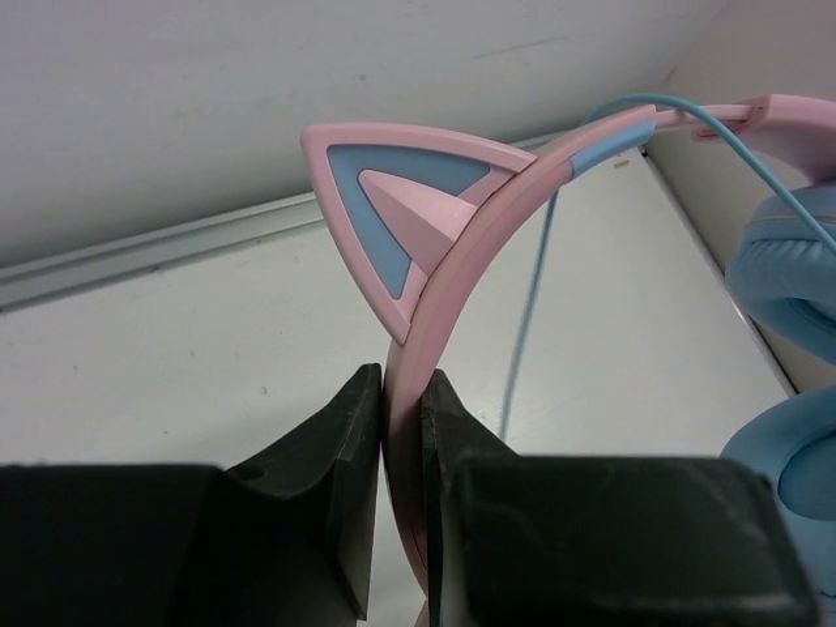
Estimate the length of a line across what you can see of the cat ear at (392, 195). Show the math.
Physical span ~ 4.1 cm
Edge pixels: (304, 133), (454, 240)
Apparent span = sqrt((454 - 304)**2 + (240 - 133)**2) = 184 px
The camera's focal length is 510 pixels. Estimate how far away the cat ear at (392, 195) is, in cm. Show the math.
Distance from the camera = focal length * physical span / apparent span = 510 * 4.1 / 184 = 11.4 cm
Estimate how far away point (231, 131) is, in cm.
50.7
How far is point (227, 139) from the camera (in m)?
0.517
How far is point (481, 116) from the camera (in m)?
0.667
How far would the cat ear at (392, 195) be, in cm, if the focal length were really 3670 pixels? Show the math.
Distance from the camera = focal length * physical span / apparent span = 3670 * 4.1 / 184 = 81.8 cm
